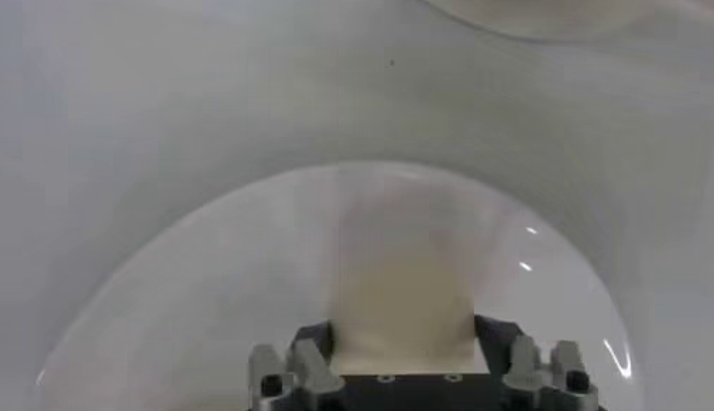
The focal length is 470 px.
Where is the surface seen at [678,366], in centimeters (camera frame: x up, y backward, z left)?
(-10.3, -27.9, -20.6)

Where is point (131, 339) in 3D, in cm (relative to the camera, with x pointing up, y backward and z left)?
(-5.9, -20.6, 9.8)

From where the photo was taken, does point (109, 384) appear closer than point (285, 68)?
Yes

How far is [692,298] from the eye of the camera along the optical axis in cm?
28.2

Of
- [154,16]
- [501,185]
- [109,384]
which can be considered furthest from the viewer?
[501,185]

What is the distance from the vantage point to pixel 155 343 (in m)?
0.211

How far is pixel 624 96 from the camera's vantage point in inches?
10.88

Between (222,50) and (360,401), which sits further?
(222,50)

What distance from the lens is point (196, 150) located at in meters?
0.231

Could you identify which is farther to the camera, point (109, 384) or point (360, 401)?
point (109, 384)

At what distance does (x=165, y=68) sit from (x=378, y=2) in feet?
0.370

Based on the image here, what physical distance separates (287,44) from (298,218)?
9.1cm

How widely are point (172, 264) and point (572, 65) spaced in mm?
243

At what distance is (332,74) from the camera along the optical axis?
0.802 ft

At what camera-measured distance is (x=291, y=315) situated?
230 millimetres

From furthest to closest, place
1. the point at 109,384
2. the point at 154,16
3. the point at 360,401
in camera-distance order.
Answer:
1. the point at 154,16
2. the point at 109,384
3. the point at 360,401

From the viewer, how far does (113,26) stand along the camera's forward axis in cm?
22.7

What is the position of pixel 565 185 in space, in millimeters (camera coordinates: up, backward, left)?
(12, -268, -123)

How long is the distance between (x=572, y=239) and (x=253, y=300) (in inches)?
7.26

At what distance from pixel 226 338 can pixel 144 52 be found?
0.461 ft

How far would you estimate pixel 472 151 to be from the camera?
0.845 feet

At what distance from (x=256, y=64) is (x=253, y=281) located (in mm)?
107

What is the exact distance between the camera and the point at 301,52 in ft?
0.793
